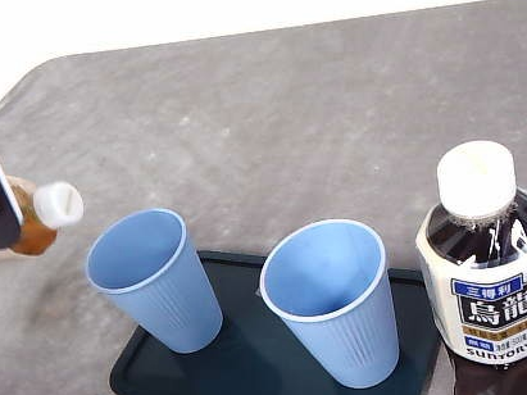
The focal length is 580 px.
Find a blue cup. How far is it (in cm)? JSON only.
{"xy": [144, 263], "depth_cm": 47.4}
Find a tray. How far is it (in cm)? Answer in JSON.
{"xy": [254, 382], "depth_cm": 45.0}
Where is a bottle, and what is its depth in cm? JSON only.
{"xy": [489, 241], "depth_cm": 24.7}
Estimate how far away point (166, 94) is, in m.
0.794
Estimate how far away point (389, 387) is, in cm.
41.1
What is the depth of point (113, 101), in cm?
82.9
